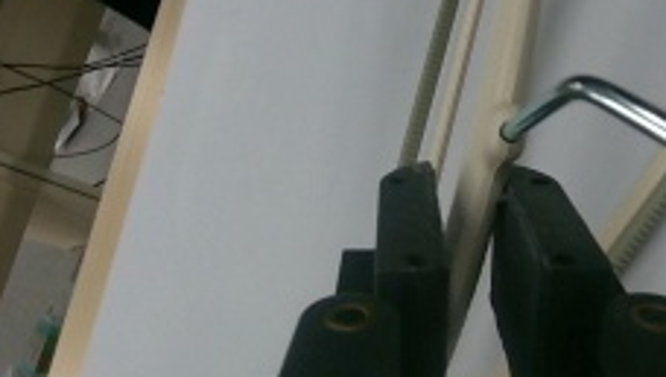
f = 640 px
(1) please estimate depth for point (661,191)
Solution: Close to 17.8 cm.
(2) If I'm looking through this camera, how far away is point (448,16)?
Solution: 26.8 cm, roughly.
(3) Point (305,71) or point (115,206): which one is nearer the camera?
Solution: It looks like point (305,71) is nearer.
